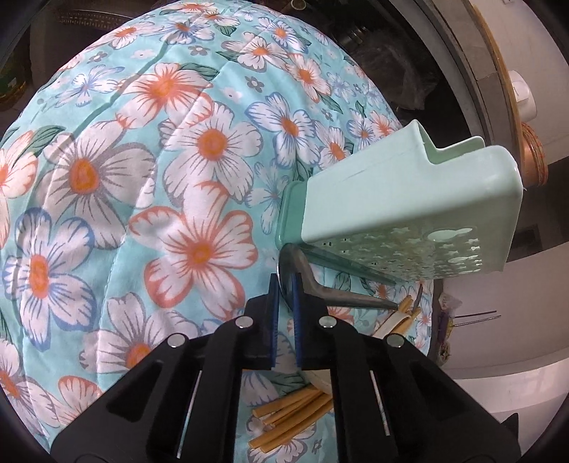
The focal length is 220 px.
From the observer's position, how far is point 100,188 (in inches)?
2.95

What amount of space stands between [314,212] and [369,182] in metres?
0.04

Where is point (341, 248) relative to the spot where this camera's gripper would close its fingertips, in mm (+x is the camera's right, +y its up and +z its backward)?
(36, 21, -7)

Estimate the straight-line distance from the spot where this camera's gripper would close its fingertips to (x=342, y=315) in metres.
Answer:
0.07

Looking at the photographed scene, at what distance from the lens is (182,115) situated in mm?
105

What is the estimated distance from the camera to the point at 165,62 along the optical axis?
10.6 centimetres

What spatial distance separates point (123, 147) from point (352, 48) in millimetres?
597

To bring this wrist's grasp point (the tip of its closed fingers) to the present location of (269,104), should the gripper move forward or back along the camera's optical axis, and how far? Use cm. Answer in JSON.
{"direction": "forward", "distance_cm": 2.1}

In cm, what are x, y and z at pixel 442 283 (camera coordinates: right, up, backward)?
(192.6, -69.7, -212.1)

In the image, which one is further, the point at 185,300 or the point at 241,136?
the point at 241,136

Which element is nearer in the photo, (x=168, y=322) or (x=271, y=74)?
(x=168, y=322)

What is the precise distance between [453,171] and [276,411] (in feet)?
0.55

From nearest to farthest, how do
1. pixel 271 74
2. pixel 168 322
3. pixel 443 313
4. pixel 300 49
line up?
pixel 168 322, pixel 271 74, pixel 300 49, pixel 443 313

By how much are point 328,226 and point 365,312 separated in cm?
11.1

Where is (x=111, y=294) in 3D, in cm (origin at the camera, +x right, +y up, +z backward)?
(-8.0, -3.1, -7.3)

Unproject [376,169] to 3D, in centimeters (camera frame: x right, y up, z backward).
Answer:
(4.6, 2.9, -10.1)

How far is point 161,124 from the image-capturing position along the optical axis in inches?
3.81

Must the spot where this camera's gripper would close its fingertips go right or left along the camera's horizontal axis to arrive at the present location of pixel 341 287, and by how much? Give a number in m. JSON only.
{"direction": "right", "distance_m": 0.048}

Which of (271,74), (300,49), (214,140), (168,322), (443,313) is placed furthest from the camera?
(443,313)

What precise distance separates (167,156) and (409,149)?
0.392 ft

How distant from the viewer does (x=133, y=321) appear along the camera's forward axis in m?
0.08

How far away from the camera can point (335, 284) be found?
17.4 cm

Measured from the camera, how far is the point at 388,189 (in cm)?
9.2

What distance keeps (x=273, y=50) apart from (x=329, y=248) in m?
0.21

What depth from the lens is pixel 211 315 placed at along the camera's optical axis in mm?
102

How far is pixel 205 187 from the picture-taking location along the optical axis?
0.11 meters
